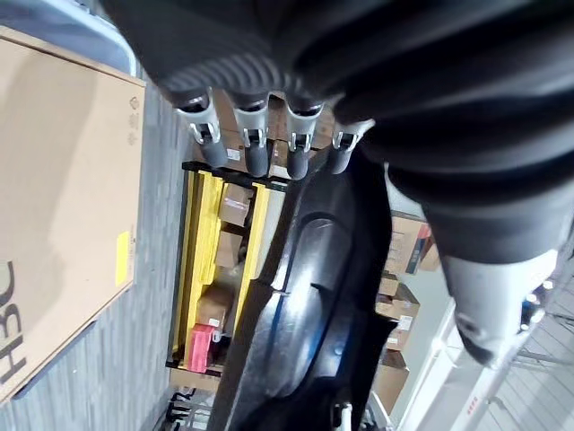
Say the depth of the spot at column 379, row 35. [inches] Approx. 2.8in.
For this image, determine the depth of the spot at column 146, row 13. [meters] Approx. 0.078m.
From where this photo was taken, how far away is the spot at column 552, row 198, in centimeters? Approx. 8.3cm.
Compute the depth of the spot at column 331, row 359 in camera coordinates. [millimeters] Approx. 308mm.
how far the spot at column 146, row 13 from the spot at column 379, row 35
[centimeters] Approx. 6.4cm.
